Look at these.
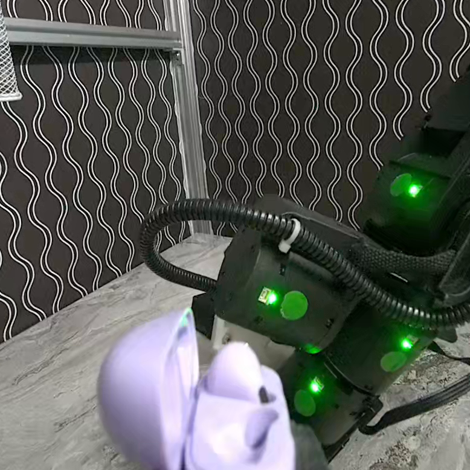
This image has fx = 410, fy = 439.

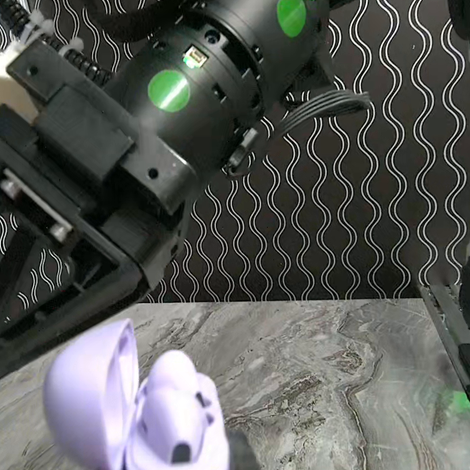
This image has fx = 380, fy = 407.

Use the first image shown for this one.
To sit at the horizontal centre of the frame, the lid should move right.
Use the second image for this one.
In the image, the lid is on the left.
